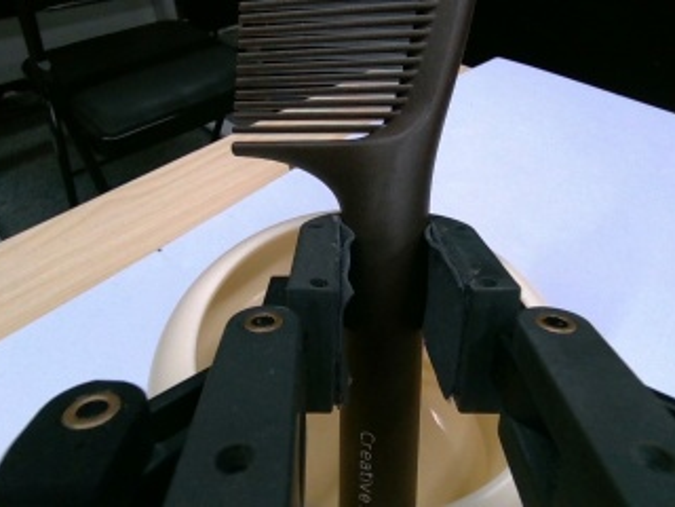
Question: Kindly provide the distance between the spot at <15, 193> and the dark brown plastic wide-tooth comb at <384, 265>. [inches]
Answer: 59.8 inches.

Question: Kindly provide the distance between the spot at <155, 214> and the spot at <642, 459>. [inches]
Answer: 12.2 inches.

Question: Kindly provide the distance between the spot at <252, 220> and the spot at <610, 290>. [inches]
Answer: 8.2 inches.

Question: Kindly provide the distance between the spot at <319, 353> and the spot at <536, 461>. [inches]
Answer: 1.5 inches.

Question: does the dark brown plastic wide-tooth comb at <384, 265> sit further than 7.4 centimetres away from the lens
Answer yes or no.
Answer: Yes.

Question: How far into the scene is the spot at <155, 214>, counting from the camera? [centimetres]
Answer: 31.3 centimetres.

